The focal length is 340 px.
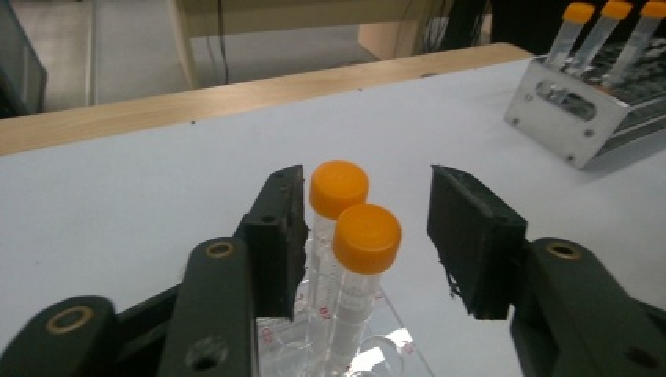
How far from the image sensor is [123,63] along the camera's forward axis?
1.861 meters

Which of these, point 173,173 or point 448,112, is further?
point 448,112

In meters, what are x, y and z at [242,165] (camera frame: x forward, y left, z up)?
(0.303, 0.080, 0.020)

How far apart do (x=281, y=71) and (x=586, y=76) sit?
1.791 metres

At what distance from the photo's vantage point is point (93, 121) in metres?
0.365

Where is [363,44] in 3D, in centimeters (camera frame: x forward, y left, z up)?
(230.8, -21.1, 97.5)

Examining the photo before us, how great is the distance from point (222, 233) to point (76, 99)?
1.774 metres

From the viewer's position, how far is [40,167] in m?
0.280

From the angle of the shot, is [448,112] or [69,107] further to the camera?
[69,107]

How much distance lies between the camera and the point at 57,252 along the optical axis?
0.739 ft

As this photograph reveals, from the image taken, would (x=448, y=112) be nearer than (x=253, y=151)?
No

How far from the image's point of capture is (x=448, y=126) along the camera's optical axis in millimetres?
379

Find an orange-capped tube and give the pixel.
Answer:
[357, 275]

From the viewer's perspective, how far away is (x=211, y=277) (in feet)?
0.211

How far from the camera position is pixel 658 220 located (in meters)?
0.295

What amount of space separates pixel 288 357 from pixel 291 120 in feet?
0.901

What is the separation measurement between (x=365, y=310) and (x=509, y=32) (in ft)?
4.980

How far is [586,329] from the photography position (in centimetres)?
5.1
